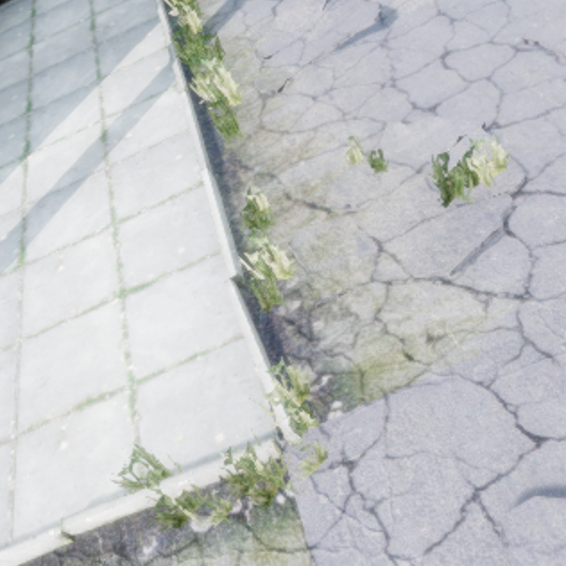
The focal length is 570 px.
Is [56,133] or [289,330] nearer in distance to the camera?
[289,330]

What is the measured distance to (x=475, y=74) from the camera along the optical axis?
5.43 meters

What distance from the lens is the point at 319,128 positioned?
18.9ft

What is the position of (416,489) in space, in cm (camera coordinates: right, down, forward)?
(78, 121, 312)

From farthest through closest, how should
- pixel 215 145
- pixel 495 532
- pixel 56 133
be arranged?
1. pixel 56 133
2. pixel 215 145
3. pixel 495 532

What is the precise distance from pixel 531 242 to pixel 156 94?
498 centimetres

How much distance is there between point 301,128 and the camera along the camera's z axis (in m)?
5.86

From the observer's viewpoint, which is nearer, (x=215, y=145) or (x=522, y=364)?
(x=522, y=364)

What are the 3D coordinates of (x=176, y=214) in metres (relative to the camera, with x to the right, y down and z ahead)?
(-0.95, -0.59, 5.69)

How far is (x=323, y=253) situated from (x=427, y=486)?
2.09 meters

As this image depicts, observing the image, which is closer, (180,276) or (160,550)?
(160,550)

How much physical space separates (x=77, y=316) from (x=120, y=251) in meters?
0.74

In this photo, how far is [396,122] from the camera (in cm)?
533

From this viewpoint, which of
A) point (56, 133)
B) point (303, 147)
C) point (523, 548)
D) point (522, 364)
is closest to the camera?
point (523, 548)

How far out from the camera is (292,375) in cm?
369

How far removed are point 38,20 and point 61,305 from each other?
6594mm

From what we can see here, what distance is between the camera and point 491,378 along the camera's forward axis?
340 cm

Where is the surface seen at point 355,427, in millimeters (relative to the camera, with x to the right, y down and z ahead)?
(472, 931, 3537)

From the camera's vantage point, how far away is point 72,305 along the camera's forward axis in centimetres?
537

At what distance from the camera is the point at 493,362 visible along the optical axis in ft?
11.4

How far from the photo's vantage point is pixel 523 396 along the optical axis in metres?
3.24

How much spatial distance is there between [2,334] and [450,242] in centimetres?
400

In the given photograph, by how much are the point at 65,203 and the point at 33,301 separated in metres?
1.33
